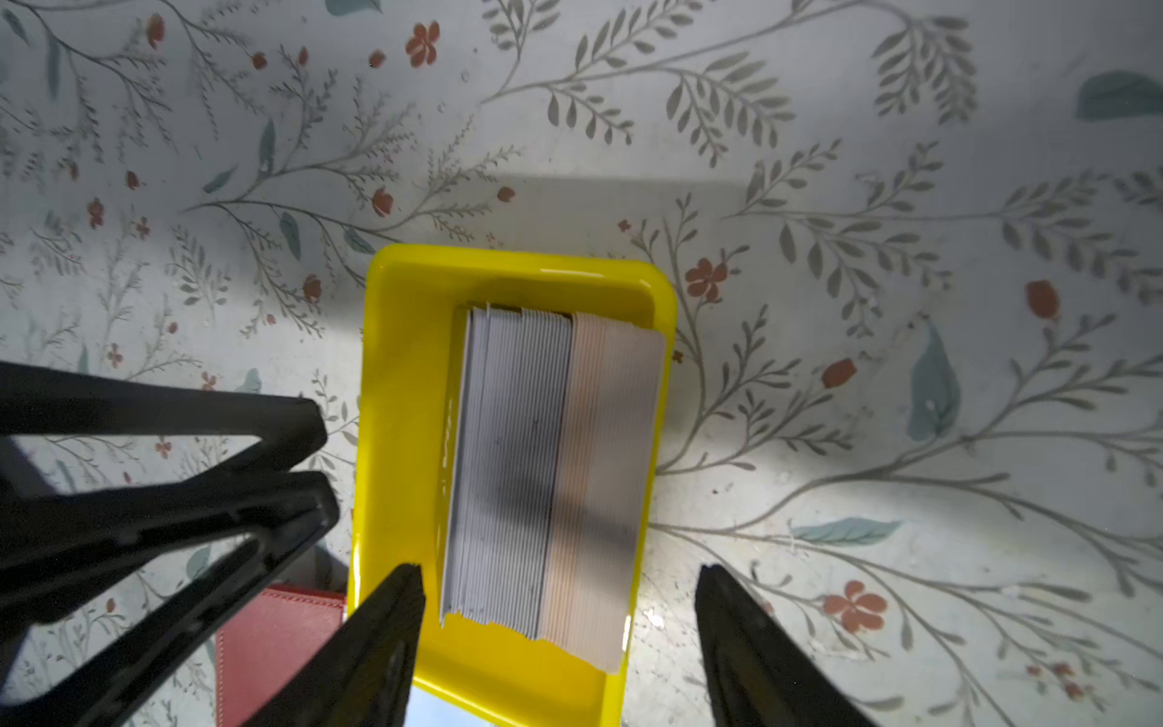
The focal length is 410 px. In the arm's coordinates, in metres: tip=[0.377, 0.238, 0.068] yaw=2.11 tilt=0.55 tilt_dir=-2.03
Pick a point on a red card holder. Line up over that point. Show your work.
Red card holder: at (272, 637)
Spot straight below the gripper: (579, 567)
Offset right in the picture: about -0.158 m
Offset up in the picture: about -0.072 m
Picture right, in the arm's axes = (cos(yaw), sin(yaw)) = (cos(2.11), sin(2.11)) = (-0.513, 0.858)
Picture up, in the arm's axes = (-sin(yaw), cos(yaw)) = (-0.858, -0.513)
Move = offset right * picture right + offset up * picture up = -0.158 * (-0.513, 0.858) + (-0.072) * (-0.858, -0.513) = (0.143, -0.099) m
New position = tip + move = (0.377, 0.238) + (0.143, -0.099) = (0.520, 0.139) m
Distance to move = sqrt(0.143^2 + (-0.099)^2) = 0.174 m
Already lined up (within 0.02 m)? 0.174 >= 0.02, so no
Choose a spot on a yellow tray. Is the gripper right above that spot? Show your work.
Yellow tray: at (515, 680)
Spot straight below the gripper: (579, 567)
Offset right in the picture: about -0.023 m
Offset up in the picture: about -0.043 m
Picture right, in the arm's axes = (cos(yaw), sin(yaw)) = (cos(2.11), sin(2.11)) = (-0.513, 0.858)
Picture up, in the arm's axes = (-sin(yaw), cos(yaw)) = (-0.858, -0.513)
Move = offset right * picture right + offset up * picture up = -0.023 * (-0.513, 0.858) + (-0.043) * (-0.858, -0.513) = (0.049, 0.002) m
New position = tip + move = (0.377, 0.238) + (0.049, 0.002) = (0.426, 0.240) m
Distance to move = sqrt(0.049^2 + 0.002^2) = 0.049 m
Lined up (within 0.02 m)? 0.049 >= 0.02, so no
